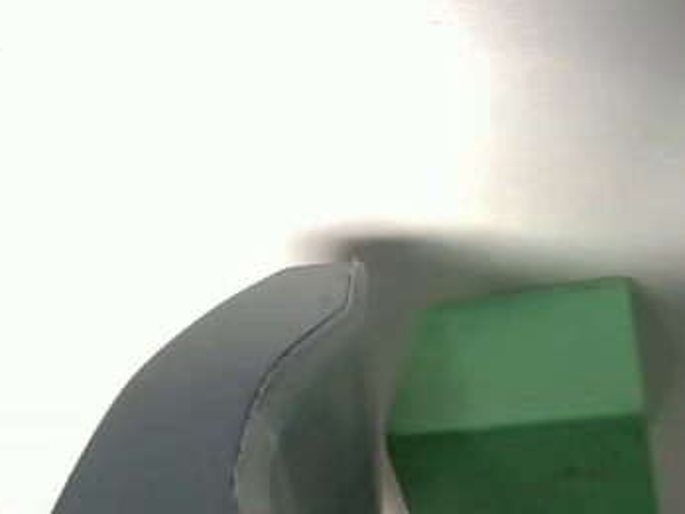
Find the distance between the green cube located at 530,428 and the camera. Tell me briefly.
Maybe 0.111 m.
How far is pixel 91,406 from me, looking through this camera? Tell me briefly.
That's 0.191 m.
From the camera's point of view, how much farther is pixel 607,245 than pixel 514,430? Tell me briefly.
The gap is 0.026 m.
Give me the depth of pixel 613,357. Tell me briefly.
0.119 m from the camera.
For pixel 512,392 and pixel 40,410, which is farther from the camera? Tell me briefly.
It would be pixel 40,410.
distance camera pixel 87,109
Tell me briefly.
It's roughly 0.150 m from the lens.
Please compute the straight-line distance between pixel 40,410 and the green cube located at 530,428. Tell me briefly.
Roughly 0.137 m in a straight line.
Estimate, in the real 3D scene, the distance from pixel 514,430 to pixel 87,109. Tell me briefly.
I'd say 0.099 m.
